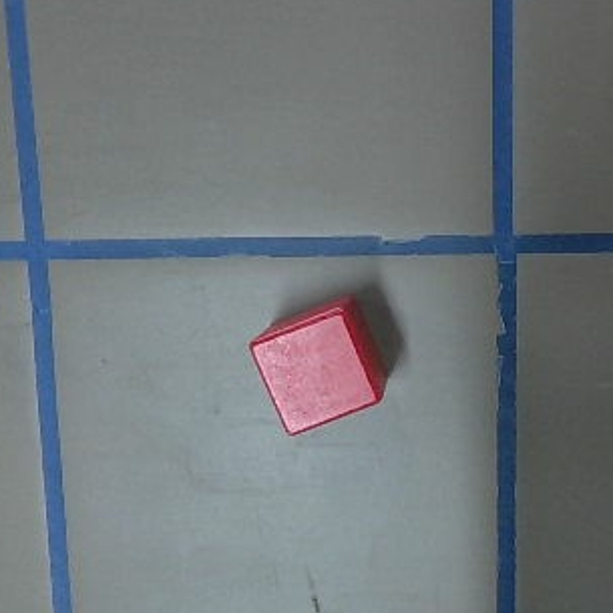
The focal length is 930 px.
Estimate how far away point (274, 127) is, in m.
0.464
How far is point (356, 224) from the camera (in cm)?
47.2
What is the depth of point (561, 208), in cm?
46.8
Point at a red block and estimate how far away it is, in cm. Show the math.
Position in the image: (320, 360)
Endpoints: (268, 386), (374, 344)
Size in the image = sqrt((374 - 268)**2 + (386 - 344)**2) = 114 px
Real size ~ 5.4 cm
Depth = focal length * real size / size in the image = 930 * 5.4 / 114 = 44.1 cm
